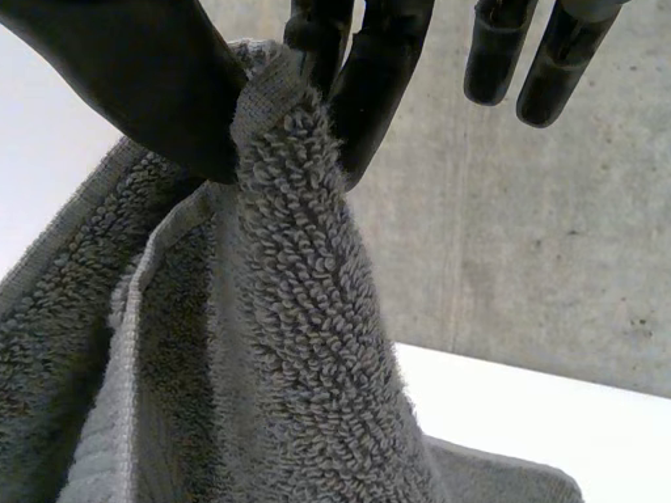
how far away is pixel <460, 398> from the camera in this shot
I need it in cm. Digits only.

53.3

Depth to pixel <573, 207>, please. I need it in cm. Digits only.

57.6

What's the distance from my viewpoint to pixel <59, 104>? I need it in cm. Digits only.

77.8

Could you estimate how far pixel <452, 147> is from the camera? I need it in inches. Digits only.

25.3

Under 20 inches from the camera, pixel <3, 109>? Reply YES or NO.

NO

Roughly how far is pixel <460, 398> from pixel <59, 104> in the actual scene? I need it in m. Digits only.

0.710

